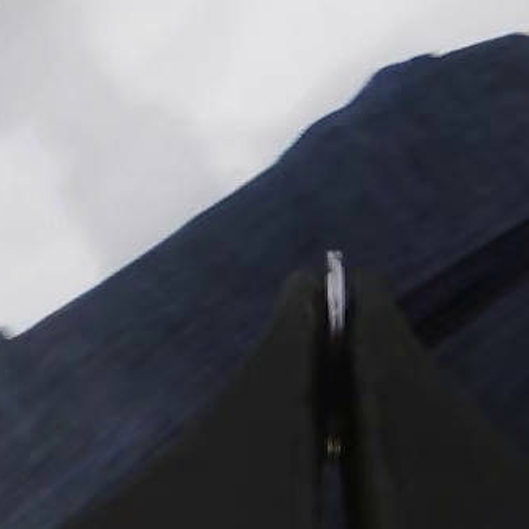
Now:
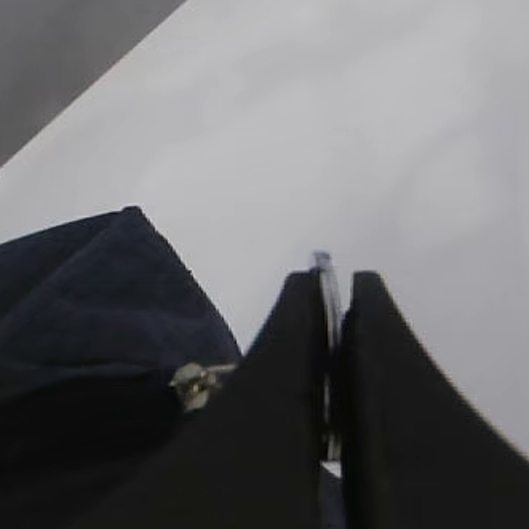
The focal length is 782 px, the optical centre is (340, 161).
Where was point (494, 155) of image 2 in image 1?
[505, 24]
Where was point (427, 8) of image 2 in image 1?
out of view
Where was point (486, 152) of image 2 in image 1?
[497, 21]
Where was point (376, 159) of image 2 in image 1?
[388, 22]
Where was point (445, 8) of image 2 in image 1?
out of view
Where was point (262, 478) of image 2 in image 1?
on the gripper
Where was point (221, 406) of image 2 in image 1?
on the gripper
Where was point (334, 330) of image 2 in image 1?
on the gripper
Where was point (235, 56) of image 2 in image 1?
out of view
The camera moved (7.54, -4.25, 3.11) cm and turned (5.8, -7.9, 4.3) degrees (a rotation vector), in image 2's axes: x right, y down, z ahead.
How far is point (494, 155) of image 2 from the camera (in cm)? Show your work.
Same point in image 1: (505, 24)
Lens distortion: small
With the camera's turn undone = (505, 24) rotated by (-5.8, 7.9, -4.3) degrees = (610, 84)
Parallax in x = 610 - 494 = 116 px
Pixels from centre = 610 - 340 = 270 px
Depth = (focal length * move right - pixels from centre * move ahead) / parallax = (782 * 7.54 - 270 * 3.11) / 116 = (5896.28 - 839.7) / 116 = 5056.58 / 116 = 43.6 cm
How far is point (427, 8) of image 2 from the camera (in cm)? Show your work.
Same point in image 1: out of view, so can't triangulate
Depth ~ 54.7 cm
